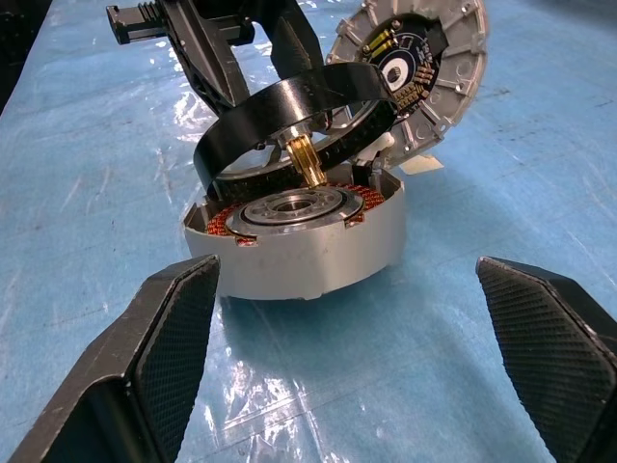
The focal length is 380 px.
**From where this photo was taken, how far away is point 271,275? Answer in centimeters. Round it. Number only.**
13

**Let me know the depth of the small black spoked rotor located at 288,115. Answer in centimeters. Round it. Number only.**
12

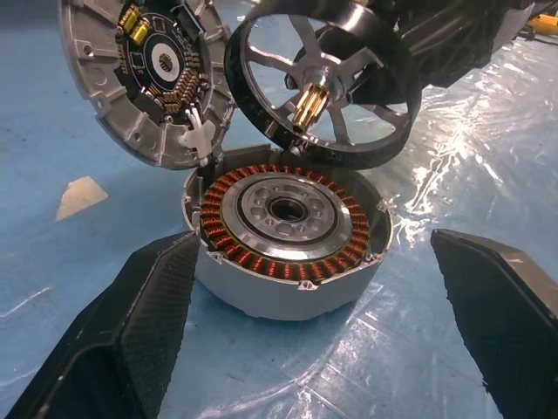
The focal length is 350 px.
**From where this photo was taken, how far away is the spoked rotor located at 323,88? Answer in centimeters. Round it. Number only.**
15

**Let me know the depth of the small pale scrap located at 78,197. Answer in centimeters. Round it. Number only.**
18

